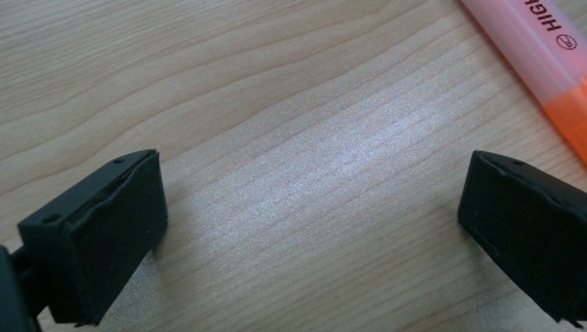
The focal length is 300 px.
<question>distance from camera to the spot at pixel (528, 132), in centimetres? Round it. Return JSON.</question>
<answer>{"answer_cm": 11}</answer>
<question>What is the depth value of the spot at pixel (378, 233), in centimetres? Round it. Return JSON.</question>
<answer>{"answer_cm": 10}</answer>
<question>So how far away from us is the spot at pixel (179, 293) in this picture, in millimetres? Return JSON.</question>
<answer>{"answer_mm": 88}</answer>
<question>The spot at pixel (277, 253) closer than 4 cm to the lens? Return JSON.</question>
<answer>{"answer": false}</answer>
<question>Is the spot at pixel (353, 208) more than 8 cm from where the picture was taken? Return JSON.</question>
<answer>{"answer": true}</answer>
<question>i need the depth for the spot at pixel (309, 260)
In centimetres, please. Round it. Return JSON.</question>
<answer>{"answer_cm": 9}</answer>
